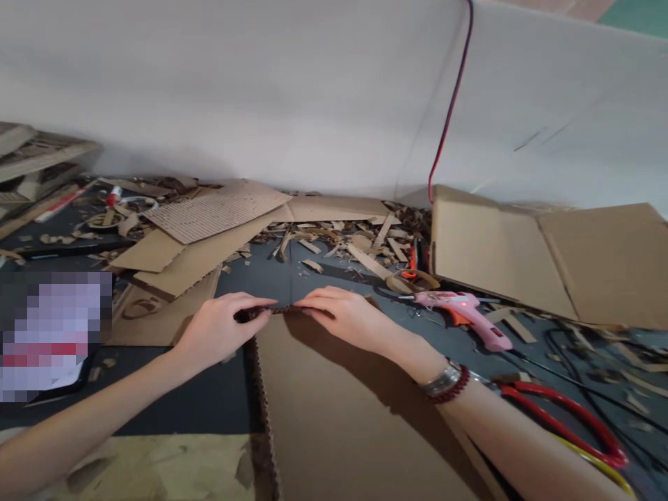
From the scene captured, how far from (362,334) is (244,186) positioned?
17.61 inches

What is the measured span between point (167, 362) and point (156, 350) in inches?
2.39

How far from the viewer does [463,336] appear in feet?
1.19

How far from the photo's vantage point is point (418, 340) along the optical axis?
253 millimetres

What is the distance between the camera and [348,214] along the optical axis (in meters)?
0.52

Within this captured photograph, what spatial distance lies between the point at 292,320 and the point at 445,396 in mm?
170

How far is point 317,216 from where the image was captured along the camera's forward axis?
48.0cm

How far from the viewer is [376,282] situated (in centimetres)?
40.0

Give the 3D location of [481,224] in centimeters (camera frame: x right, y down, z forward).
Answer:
(29.6, -7.3, 53.5)

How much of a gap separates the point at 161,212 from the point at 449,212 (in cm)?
58.5

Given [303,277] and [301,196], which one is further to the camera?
[301,196]

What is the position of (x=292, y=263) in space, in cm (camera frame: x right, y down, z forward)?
(-7.3, 3.0, 37.6)

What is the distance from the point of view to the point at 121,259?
253 millimetres

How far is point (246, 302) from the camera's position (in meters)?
0.24

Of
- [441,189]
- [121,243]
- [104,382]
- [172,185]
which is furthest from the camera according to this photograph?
[441,189]

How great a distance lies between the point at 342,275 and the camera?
383mm

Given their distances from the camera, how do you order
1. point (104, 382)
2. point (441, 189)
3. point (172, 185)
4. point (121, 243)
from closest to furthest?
point (104, 382) < point (121, 243) < point (172, 185) < point (441, 189)

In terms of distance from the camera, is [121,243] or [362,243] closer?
[121,243]

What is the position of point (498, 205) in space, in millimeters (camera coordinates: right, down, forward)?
(385, -144, 627)

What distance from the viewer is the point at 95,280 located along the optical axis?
0.711 feet

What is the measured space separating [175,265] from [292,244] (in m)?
0.20

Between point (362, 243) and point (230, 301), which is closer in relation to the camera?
point (230, 301)

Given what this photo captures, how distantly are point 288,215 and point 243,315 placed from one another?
0.28 meters
